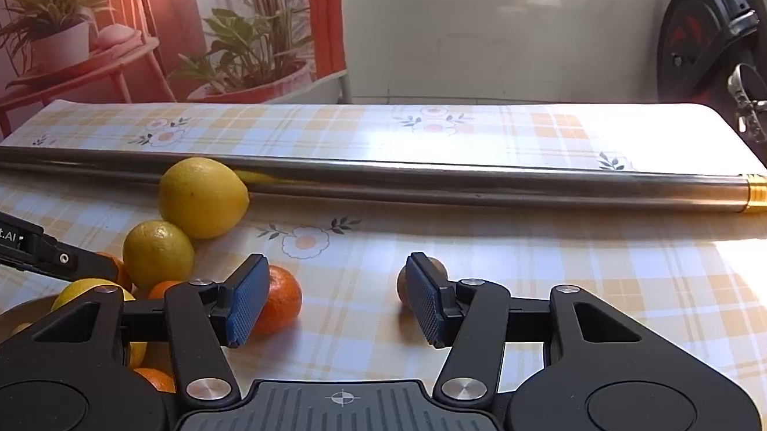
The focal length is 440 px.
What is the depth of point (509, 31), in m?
1.244
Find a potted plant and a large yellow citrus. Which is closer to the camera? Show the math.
Potted plant: pixel (52, 20), depth ≈ 75.5 cm
Large yellow citrus: pixel (204, 196), depth ≈ 26.2 cm
Compare the depths: 26.2 < 75.5
Closer: large yellow citrus
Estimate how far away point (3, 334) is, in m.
0.199
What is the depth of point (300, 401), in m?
0.055
